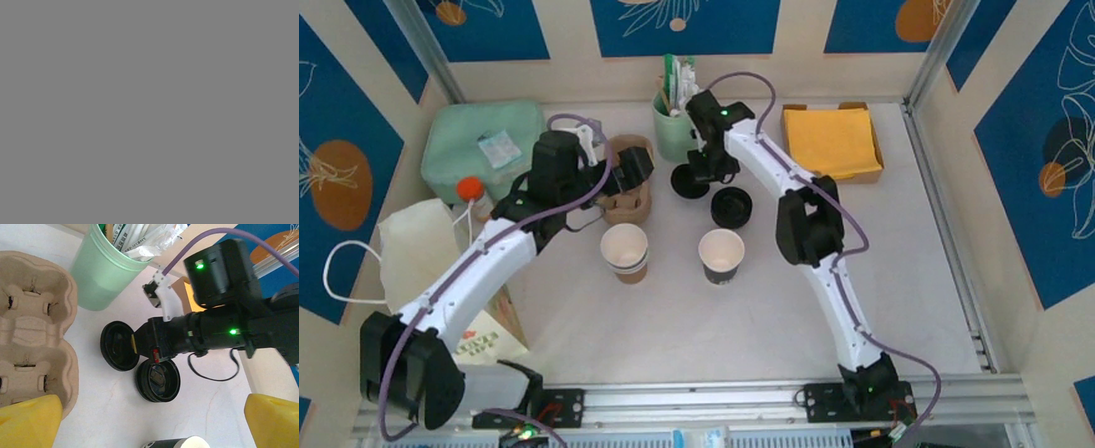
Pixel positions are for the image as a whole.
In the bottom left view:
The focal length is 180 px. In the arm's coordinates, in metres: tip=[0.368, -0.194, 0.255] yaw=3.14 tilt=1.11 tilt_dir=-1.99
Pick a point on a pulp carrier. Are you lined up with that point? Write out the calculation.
Pulp carrier: pixel (32, 317)
Where the gripper would land, going straight down: (46, 426)
Offset right in the picture ≈ -0.061 m
Offset up in the picture ≈ 0.111 m
Picture right, in the arm's axes = (cos(yaw), sin(yaw)) = (cos(3.14), sin(3.14)) = (-1.000, 0.002)
Picture up, in the arm's axes = (-sin(yaw), cos(yaw)) = (-0.002, -1.000)
Move = offset right × picture right + offset up × picture up = -0.061 × (-1.000, 0.002) + 0.111 × (-0.002, -1.000) = (0.061, -0.111) m
New position = tip + move = (0.368, -0.194) + (0.061, -0.111) = (0.429, -0.305) m
Length of the move = √(0.061² + (-0.111)²) = 0.127 m
Lined up (within 0.02 m)? 0.127 ≥ 0.02, so no
